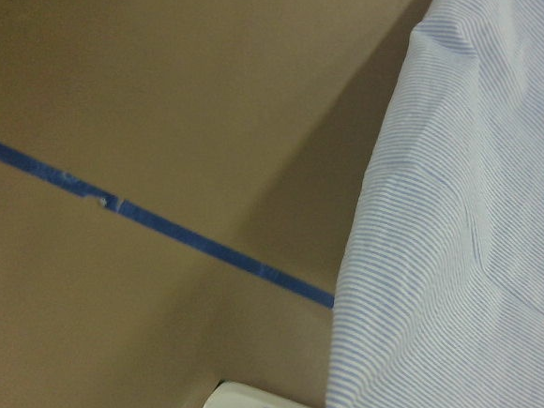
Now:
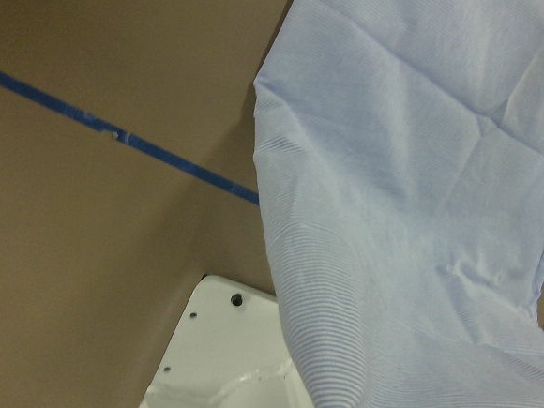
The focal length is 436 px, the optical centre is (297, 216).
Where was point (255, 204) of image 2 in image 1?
[289, 289]
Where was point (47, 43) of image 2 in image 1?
[13, 81]
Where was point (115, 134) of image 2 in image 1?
[103, 201]
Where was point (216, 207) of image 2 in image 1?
[237, 295]
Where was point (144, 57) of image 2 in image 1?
[144, 98]
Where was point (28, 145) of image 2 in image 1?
out of view
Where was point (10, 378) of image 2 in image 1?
out of view
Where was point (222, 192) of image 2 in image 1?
[246, 275]
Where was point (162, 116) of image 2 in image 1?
[167, 176]
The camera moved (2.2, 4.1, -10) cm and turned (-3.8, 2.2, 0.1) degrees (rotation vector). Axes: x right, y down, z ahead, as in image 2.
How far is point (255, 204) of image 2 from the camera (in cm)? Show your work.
Match in image 1: (289, 289)
Lens distortion: small
Without the rotation = (289, 289) rotated by (3.8, -2.2, -0.1) degrees = (272, 260)
Parallax in y = 260 - 204 = 56 px
Pixels from centre = 260 - 216 = 44 px
Depth = (focal length * move down - pixels from centre * move ahead) / parallax = (436 * 4.1 - 44 * (-10)) / 56 = (1787.6 - (-440)) / 56 = 2227.6 / 56 = 39.8 cm
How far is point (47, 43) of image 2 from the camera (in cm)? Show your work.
Match in image 1: (13, 81)
Lens distortion: small
Without the rotation = (13, 81) rotated by (3.8, -2.2, -0.1) degrees = (-19, 45)
Parallax in x = -19 - 47 = -66 px
Pixels from centre = -19 - 297 = -316 px
Depth = (focal length * move right - pixels from centre * move ahead) / parallax = (436 * 2.2 - (-316) * (-10)) / (-66) = (959.2 - 3160) / (-66) = -2200.8 / (-66) = 33.3 cm
